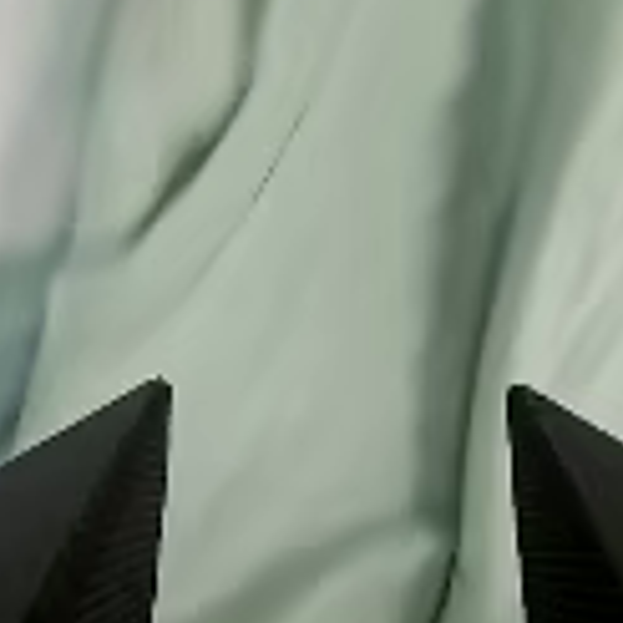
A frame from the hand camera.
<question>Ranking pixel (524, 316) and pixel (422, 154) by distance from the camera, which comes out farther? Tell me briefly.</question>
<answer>Pixel (524, 316) is the more distant one.</answer>
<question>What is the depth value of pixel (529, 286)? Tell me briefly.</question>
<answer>The depth is 39.8 cm.</answer>
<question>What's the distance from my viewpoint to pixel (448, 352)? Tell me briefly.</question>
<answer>The camera is 38.8 cm from pixel (448, 352).</answer>
